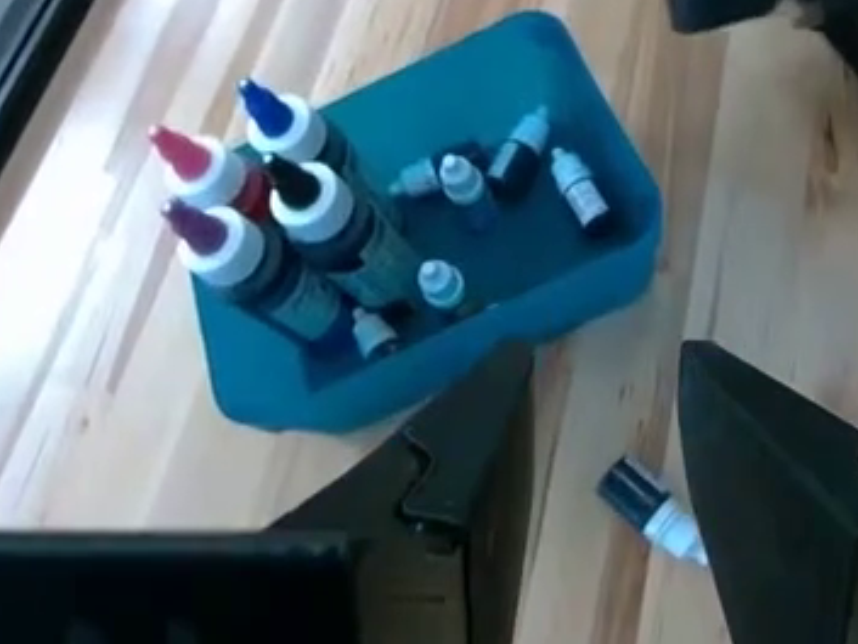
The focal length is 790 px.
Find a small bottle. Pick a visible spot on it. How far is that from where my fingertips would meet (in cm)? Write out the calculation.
Where the fingertips would meet: pixel (620, 380), depth: about 11.0 cm
Small bottle: pixel (518, 159), depth: about 36.9 cm
Forward = object depth - fingertip depth = 36.9 - 11.0 = 25.9 cm
Right of the fingertips: about -2.3 cm
Down from the fingertips: about -5.8 cm
Total distance = sqrt(forward^2 + right^2 + down^2) = sqrt(25.9^2 + (-2.3)^2 + (-5.8)^2) = 26.6 cm
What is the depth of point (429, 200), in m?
0.39
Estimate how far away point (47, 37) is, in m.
0.48
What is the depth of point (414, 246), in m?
0.38
